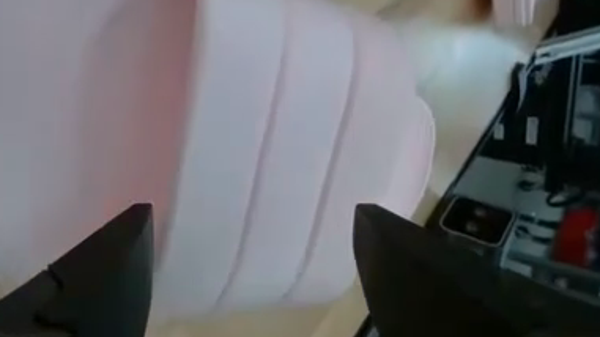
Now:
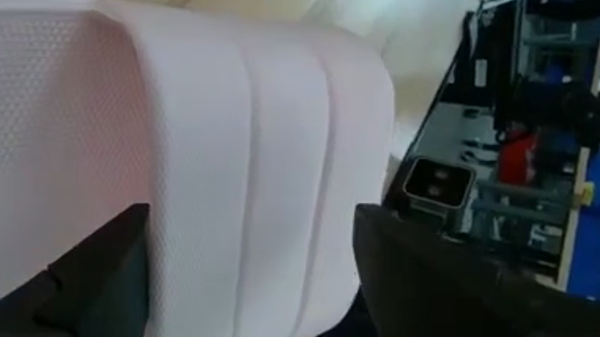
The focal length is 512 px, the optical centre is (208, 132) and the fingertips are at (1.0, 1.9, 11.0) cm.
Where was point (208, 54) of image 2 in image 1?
[260, 17]
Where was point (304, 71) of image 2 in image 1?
[336, 46]
